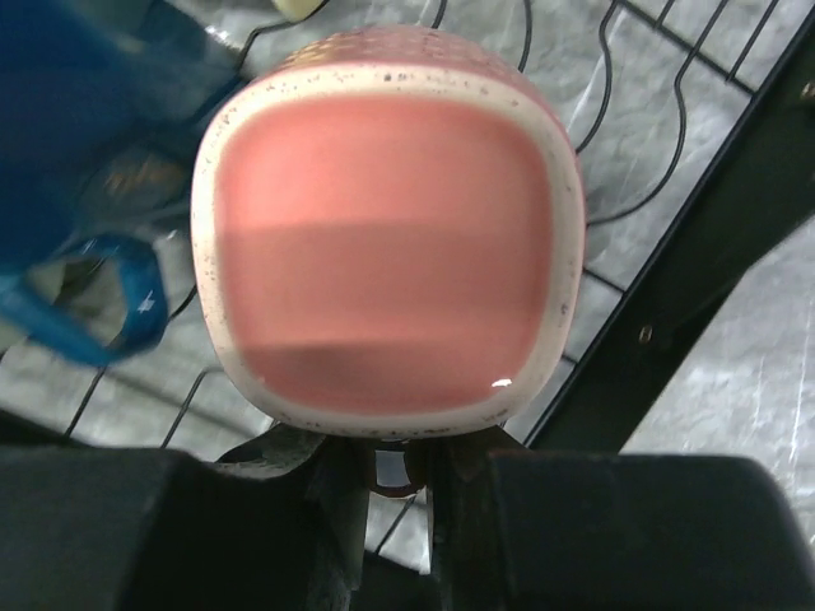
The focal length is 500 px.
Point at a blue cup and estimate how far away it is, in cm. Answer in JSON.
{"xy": [115, 88], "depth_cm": 10.1}
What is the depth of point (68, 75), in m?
0.089
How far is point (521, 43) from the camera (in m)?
0.202
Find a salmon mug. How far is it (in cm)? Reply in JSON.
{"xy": [389, 228], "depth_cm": 7.1}
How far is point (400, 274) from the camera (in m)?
0.073
